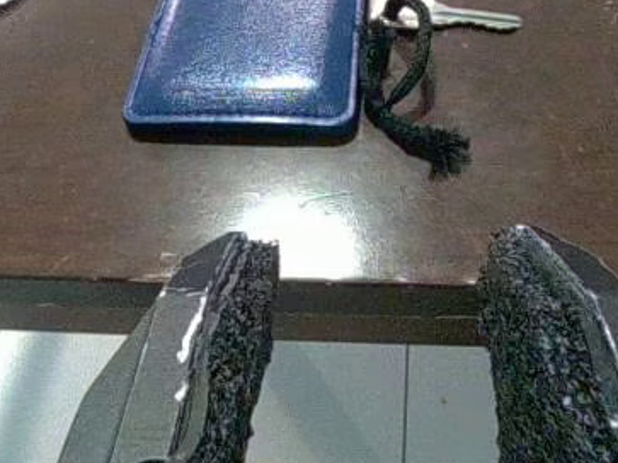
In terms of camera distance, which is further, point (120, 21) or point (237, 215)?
point (120, 21)

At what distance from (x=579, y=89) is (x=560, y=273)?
0.433 ft

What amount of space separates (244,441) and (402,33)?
0.17 meters

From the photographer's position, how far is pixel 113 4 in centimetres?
24.2

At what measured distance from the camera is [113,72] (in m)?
0.22

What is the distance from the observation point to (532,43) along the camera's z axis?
0.705ft

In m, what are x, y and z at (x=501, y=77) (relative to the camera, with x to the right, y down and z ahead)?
(0.059, -0.047, 0.208)

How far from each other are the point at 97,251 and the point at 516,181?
11.5 centimetres

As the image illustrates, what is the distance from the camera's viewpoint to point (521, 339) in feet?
0.29

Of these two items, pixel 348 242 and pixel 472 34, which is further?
pixel 472 34

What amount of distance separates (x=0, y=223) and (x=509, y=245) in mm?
148

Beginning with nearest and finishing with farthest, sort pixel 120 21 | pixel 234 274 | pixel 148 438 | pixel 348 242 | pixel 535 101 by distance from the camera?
pixel 148 438, pixel 234 274, pixel 348 242, pixel 535 101, pixel 120 21

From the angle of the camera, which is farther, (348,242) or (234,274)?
(348,242)

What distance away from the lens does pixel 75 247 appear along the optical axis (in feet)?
0.62

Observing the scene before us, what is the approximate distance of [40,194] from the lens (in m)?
0.20

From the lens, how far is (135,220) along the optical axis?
0.19m

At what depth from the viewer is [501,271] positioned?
10.1cm

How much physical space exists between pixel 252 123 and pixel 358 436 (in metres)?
0.71

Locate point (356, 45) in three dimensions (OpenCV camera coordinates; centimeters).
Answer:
(1.5, -5.8, 21.0)

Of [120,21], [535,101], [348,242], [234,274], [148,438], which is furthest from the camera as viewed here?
[120,21]

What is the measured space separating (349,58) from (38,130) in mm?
99

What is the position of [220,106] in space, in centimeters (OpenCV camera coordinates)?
(-2.6, -3.7, 20.1)

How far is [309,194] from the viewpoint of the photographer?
0.19 meters
